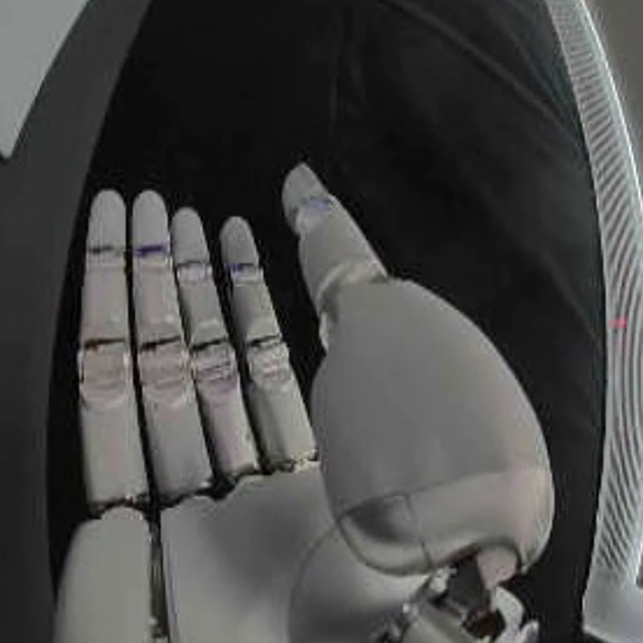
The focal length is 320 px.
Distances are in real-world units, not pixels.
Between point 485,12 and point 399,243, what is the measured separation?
0.924 m

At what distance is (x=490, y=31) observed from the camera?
2.812 ft

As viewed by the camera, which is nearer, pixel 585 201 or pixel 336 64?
pixel 336 64

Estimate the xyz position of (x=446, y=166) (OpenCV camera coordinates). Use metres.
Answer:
(0.336, -0.326, 0.753)

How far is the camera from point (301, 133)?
63.9 cm

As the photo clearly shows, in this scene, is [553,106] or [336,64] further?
[553,106]

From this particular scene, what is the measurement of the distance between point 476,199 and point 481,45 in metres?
0.521

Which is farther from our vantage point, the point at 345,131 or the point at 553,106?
the point at 553,106

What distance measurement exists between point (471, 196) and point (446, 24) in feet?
1.689

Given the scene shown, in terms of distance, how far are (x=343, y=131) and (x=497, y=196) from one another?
18.63 inches

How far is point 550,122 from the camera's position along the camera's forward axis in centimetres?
91.4

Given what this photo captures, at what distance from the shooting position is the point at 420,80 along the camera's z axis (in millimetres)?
752

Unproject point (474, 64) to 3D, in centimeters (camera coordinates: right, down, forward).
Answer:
(51.0, -66.9, 81.5)

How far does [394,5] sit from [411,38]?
11.1cm

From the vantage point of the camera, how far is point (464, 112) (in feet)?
2.573

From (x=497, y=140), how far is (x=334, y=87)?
0.535 m

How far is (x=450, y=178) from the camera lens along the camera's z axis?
2.475ft

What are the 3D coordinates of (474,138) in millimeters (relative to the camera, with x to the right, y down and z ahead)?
(452, -421, 787)

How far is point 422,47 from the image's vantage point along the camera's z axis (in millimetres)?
763

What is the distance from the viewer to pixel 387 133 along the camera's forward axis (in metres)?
0.720

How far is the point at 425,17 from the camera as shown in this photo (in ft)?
2.546
